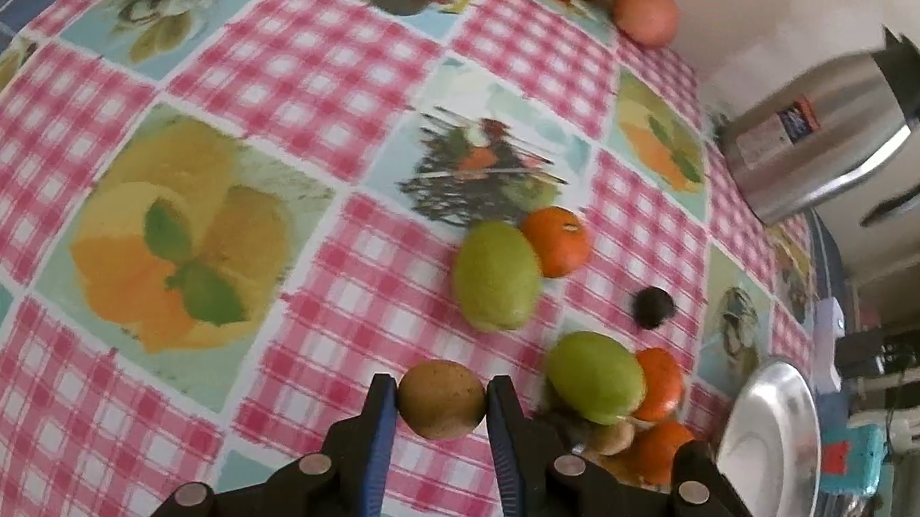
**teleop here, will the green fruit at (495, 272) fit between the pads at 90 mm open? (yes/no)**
yes

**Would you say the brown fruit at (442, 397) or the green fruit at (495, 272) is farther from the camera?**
The green fruit is the farther one.

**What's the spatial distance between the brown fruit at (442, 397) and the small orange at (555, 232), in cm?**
It comes to 11.3 cm.

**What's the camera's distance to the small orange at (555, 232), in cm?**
Close to 19.5 cm.

